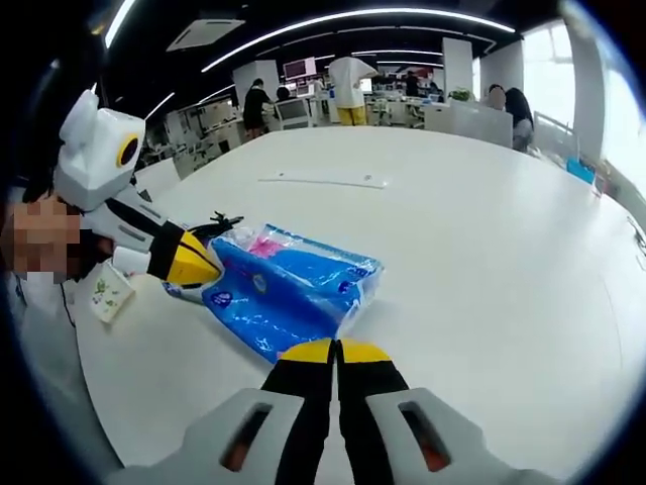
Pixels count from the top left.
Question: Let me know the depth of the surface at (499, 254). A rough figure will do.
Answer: 21 cm from the camera.

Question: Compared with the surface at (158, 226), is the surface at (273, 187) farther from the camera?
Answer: Yes

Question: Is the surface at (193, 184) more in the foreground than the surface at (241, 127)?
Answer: Yes

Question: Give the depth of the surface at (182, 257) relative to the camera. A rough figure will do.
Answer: It's roughly 14 cm from the lens.

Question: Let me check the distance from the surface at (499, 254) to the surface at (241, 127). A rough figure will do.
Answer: 436 cm or so.

